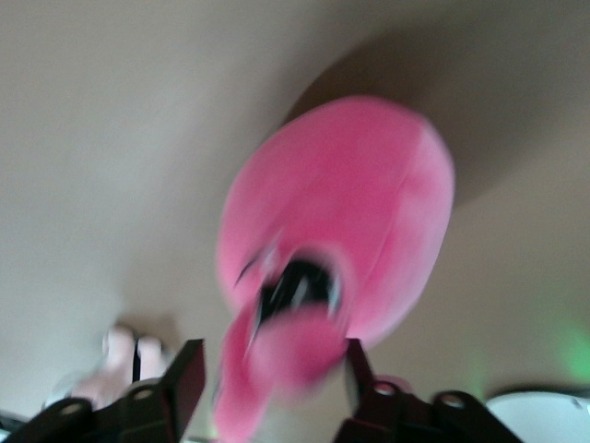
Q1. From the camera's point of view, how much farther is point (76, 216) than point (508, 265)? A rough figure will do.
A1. The gap is 64 millimeters.

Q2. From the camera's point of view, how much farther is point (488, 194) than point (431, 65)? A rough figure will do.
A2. The gap is 63 millimeters.

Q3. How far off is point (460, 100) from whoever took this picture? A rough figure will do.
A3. The depth is 239 millimeters.

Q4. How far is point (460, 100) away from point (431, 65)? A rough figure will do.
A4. I get 32 millimeters.

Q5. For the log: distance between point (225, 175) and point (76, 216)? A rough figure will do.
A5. Somewhere around 208 millimeters.

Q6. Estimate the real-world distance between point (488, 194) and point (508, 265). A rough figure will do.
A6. I get 97 millimeters.

